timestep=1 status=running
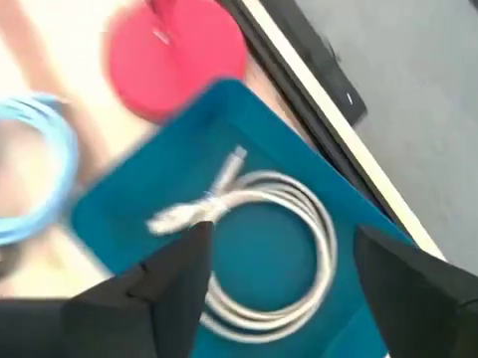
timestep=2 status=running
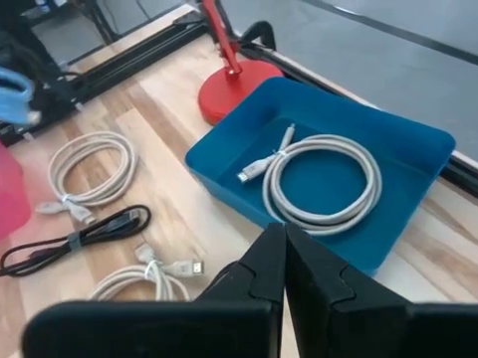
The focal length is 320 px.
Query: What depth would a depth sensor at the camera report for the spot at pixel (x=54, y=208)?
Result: 49.1 centimeters
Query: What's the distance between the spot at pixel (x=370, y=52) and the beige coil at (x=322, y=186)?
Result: 188.6 centimeters
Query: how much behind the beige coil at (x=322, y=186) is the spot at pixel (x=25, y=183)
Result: 15.1 centimeters
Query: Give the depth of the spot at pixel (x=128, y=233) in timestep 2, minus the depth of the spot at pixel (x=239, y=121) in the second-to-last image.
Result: 9.0 centimeters
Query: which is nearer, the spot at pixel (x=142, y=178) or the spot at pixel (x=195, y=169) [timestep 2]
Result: the spot at pixel (x=195, y=169)
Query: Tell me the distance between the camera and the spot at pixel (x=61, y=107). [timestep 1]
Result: 35.1 centimeters
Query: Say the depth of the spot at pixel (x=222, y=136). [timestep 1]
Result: 34.4 centimeters
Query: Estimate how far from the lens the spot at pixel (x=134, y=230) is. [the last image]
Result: 43.1 centimeters
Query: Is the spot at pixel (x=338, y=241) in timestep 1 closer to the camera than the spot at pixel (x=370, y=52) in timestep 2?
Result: yep
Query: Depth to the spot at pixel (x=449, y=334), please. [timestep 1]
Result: 5.8 centimeters
